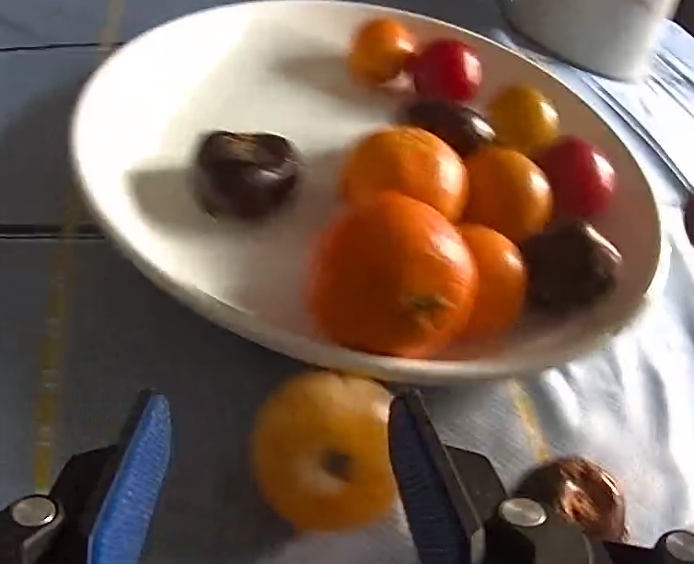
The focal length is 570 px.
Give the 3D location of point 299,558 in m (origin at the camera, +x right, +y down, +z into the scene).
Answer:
(-0.011, 0.077, 0.144)

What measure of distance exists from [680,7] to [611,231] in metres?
1.39

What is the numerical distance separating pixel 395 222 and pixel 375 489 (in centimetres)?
6.7

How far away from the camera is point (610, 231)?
0.24 meters

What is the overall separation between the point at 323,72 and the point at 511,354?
7.87 inches

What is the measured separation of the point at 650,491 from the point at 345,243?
14.7 cm

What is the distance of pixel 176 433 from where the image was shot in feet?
0.53

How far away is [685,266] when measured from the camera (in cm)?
26.5

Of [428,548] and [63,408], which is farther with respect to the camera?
[63,408]

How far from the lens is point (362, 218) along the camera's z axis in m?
0.14

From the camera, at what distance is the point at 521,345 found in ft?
0.60

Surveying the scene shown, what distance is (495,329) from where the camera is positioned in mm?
179

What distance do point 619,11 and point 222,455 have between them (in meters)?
0.42

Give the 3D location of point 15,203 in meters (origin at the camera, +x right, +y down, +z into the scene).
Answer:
(-0.137, -0.032, 0.206)

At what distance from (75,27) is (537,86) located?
0.29 m

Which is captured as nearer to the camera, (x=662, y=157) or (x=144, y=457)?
(x=144, y=457)

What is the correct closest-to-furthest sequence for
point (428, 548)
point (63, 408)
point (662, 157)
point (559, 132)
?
point (428, 548), point (63, 408), point (559, 132), point (662, 157)

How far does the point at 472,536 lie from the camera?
7.5cm

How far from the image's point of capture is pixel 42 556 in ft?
0.21

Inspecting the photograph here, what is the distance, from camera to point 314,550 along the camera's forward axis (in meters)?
0.15

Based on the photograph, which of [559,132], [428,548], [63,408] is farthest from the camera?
[559,132]

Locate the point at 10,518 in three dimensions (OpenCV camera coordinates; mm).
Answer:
(-49, 36, 68)
